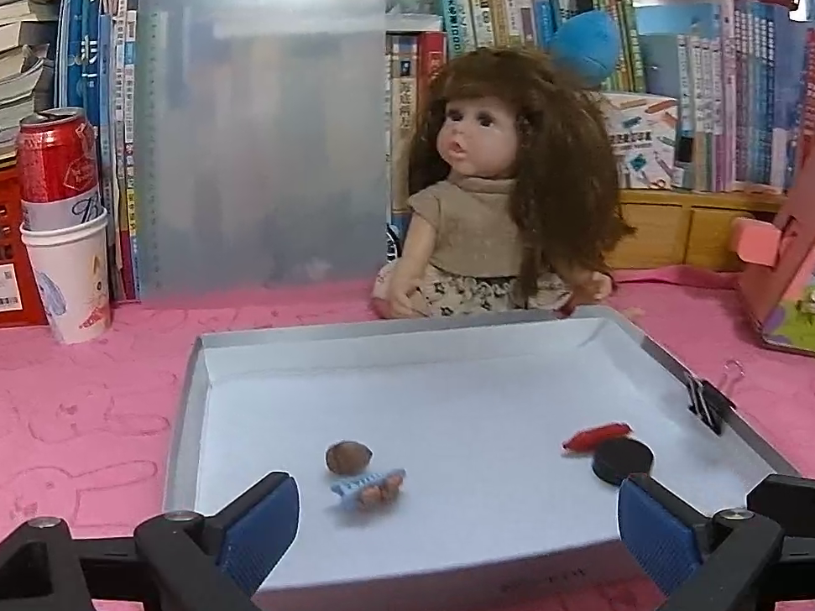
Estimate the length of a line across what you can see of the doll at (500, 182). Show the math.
True size ≈ 17.9 cm
Opposite edges: (408, 182), (619, 182)
Apparent size = 619 - 408 = 211 px
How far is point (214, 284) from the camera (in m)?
0.527
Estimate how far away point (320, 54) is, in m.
0.502
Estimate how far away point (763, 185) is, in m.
0.698
